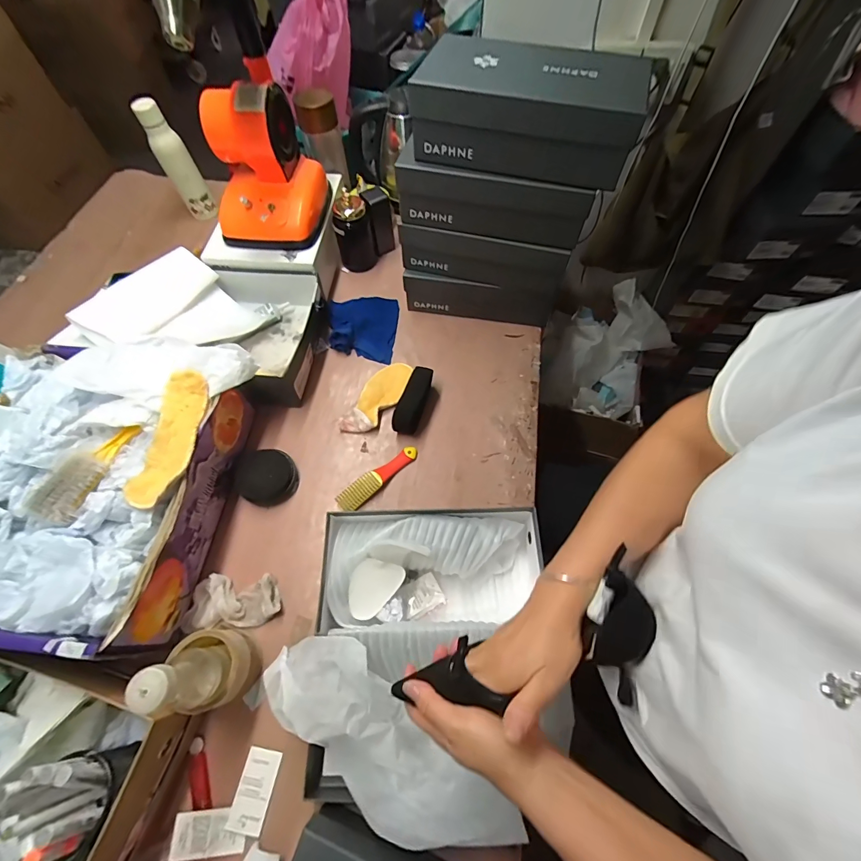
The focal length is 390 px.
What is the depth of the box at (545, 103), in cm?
54.6
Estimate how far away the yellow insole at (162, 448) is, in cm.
54.2
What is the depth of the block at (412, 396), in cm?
71.2
